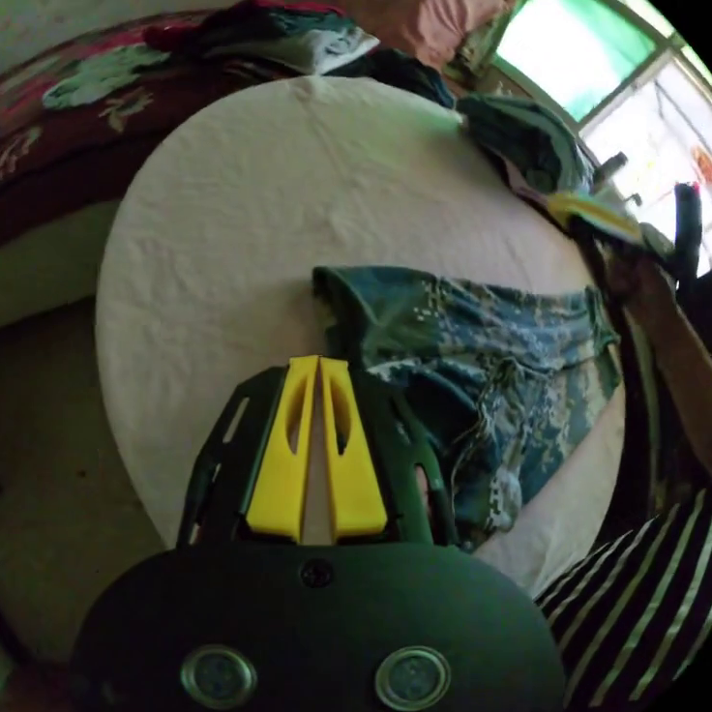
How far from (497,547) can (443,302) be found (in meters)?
0.297

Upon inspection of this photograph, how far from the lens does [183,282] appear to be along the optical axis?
19.1 cm

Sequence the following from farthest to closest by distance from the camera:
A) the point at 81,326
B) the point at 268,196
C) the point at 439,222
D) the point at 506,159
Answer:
the point at 81,326
the point at 506,159
the point at 439,222
the point at 268,196

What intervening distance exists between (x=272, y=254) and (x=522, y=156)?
60.6 cm

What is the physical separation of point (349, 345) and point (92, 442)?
3.667 feet

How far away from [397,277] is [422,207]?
157 millimetres

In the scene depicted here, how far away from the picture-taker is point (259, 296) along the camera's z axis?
0.706ft

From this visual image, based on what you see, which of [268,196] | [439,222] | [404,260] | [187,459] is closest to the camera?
[187,459]

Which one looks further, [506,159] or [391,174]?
[506,159]

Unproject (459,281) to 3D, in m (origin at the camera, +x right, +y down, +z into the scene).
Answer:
(0.128, -0.091, 0.316)

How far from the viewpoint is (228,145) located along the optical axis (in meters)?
0.249

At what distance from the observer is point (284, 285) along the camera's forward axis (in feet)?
0.745

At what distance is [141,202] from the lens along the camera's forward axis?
7.50 inches

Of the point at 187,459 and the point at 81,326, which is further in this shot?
the point at 81,326

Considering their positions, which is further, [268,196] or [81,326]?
[81,326]

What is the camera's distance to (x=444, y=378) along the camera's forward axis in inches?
9.77

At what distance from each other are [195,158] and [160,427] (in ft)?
0.964

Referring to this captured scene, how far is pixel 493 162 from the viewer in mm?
527

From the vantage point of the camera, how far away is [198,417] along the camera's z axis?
0.564ft

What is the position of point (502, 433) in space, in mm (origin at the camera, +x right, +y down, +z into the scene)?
(152, 77, 252)

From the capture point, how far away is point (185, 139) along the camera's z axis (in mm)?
229

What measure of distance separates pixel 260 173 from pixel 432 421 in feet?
1.035

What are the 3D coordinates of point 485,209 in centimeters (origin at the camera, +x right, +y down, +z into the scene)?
(23.8, -25.9, 42.2)
